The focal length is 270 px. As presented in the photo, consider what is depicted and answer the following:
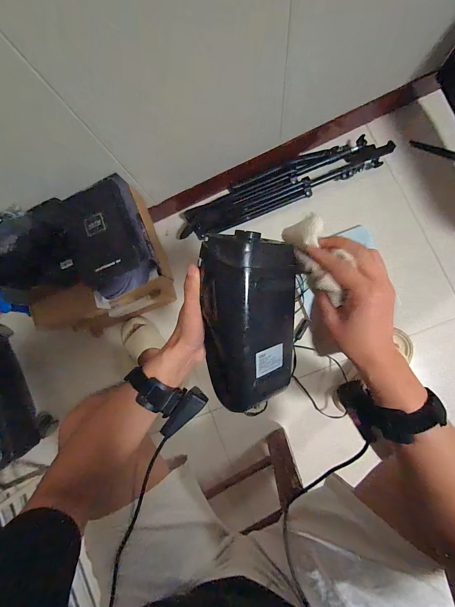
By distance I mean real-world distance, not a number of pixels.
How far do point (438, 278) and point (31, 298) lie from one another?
44.57 inches

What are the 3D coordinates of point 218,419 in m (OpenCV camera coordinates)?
(-0.029, 0.375, 0.862)

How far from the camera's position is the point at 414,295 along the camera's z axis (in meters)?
0.85

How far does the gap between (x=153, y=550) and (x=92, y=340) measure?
0.58 m

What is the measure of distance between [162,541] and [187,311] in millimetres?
358

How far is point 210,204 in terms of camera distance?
35.20 inches

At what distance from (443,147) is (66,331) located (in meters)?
1.25

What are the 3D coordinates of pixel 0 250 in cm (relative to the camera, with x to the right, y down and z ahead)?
(-50.8, -11.8, 59.6)

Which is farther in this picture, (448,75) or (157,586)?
(448,75)

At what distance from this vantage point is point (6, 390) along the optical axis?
817mm

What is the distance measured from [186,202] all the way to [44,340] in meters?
0.59

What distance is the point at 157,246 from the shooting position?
72.0 centimetres

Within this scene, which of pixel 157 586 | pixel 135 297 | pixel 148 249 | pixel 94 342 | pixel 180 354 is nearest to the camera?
pixel 180 354

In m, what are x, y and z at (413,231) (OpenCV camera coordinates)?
(0.565, -0.219, 0.810)

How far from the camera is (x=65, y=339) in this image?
766 mm

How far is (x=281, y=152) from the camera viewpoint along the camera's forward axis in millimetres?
808

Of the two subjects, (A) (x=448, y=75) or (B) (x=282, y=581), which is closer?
(B) (x=282, y=581)

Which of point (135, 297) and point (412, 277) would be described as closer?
point (135, 297)

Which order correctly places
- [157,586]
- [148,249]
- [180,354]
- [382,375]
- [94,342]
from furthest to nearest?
[94,342]
[148,249]
[157,586]
[180,354]
[382,375]

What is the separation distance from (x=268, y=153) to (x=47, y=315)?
78.4cm

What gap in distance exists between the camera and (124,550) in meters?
0.38

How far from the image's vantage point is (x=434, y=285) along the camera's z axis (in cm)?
80.6

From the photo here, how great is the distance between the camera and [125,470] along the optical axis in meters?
0.38
